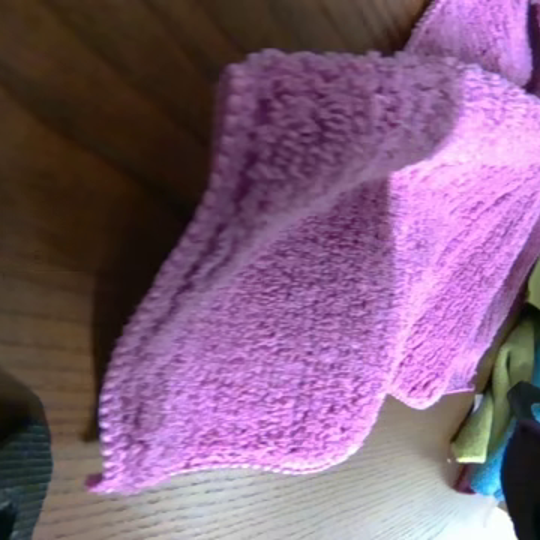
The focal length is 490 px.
claw tip to the purple cloth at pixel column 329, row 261 distance = 4.8 centimetres
